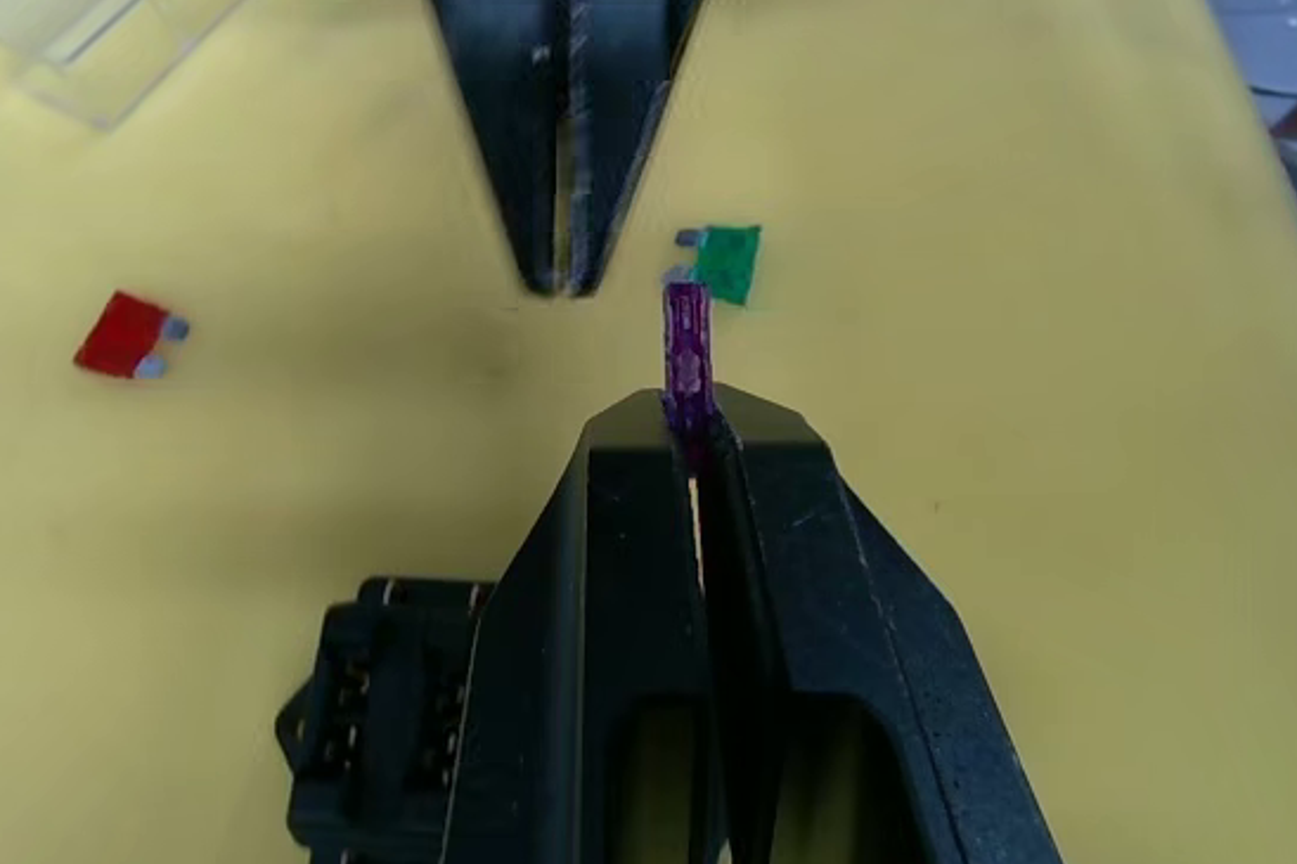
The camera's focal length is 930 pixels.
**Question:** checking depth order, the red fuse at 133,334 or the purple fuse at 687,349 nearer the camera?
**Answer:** purple fuse

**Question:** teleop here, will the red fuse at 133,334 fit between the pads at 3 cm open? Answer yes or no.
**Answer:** Yes

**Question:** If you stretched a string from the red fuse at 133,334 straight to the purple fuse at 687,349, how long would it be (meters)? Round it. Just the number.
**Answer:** 0.16

